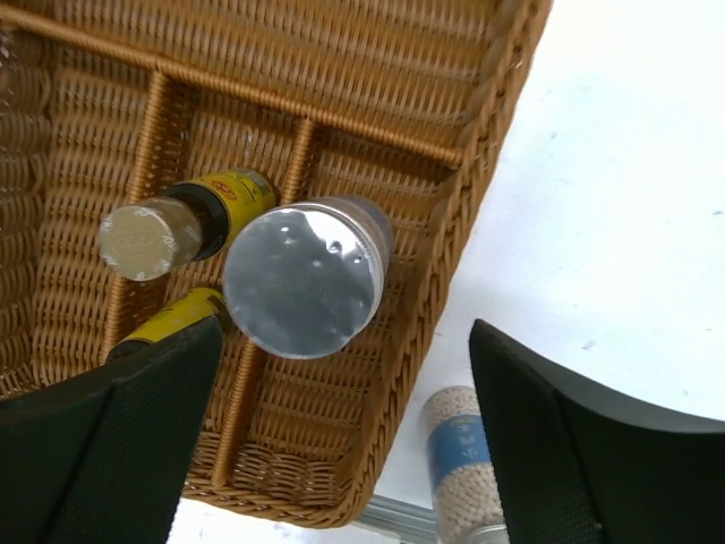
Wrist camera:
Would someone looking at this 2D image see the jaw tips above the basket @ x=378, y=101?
No

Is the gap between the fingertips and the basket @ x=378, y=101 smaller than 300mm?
Yes

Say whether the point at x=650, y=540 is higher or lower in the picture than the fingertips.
Lower

